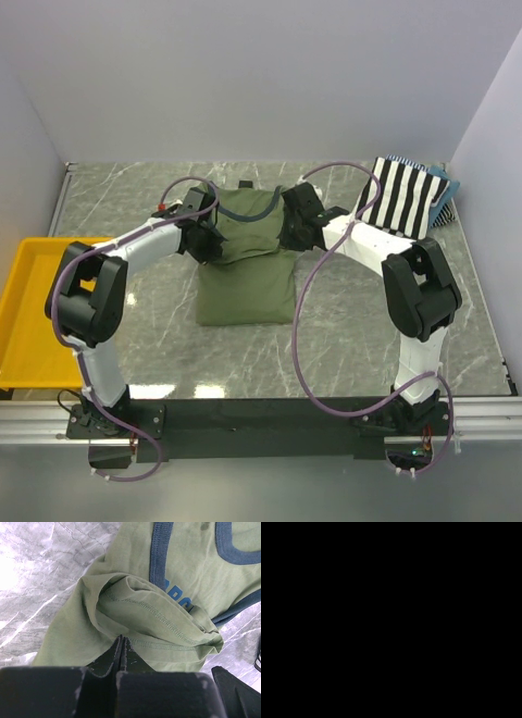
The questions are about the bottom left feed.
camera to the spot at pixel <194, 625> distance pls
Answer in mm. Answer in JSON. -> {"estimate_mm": 174}
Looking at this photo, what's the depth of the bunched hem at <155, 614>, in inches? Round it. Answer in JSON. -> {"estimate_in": 7}
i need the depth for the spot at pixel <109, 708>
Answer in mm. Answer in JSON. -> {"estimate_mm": 66}
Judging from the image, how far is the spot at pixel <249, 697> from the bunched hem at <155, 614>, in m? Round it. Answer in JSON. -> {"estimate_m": 0.15}
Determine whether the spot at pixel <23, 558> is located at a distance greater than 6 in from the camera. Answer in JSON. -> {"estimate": false}
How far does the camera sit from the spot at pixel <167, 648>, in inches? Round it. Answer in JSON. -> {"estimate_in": 7}
